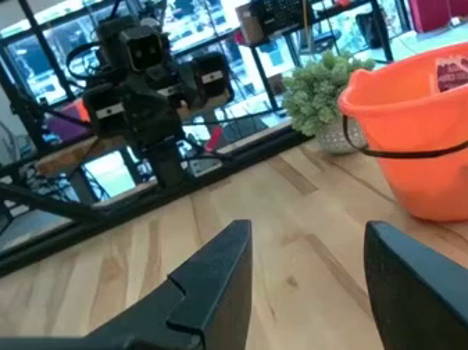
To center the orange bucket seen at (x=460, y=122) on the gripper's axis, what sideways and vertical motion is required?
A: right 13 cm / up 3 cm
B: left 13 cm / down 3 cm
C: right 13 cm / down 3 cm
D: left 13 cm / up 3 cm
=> C
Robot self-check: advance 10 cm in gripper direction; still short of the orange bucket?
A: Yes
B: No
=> A
